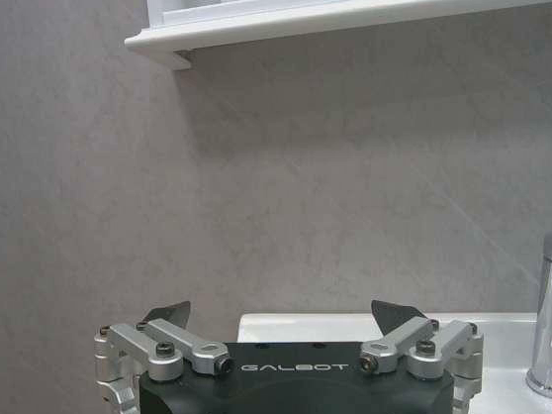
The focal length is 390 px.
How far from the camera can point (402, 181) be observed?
1.744 ft

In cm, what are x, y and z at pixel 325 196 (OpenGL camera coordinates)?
(6.9, 1.4, -55.0)

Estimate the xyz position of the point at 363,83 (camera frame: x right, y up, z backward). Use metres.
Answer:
(0.114, 0.161, -0.520)

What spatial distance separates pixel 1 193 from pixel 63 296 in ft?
0.661

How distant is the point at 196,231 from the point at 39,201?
10.83 inches

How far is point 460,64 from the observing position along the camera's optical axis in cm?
50.0

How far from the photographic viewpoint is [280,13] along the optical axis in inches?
16.45

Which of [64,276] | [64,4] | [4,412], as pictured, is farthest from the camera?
[4,412]

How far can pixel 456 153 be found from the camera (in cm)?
51.6

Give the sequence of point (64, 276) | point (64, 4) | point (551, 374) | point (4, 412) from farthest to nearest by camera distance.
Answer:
point (4, 412) > point (64, 276) > point (64, 4) > point (551, 374)

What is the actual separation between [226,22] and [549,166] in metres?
0.433

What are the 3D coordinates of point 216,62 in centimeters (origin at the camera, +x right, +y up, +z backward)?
(-8.4, 20.0, -54.6)

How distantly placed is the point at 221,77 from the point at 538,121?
16.27 inches

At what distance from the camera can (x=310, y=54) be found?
0.525 metres

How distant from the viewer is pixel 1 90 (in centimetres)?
60.7

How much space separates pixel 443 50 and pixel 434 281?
0.304 m

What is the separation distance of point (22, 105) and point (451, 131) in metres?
0.638

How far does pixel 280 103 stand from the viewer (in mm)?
541

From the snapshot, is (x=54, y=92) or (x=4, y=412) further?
(x=4, y=412)

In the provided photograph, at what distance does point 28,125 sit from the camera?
60.7 centimetres

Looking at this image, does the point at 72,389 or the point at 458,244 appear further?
the point at 72,389

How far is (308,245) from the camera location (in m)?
0.564
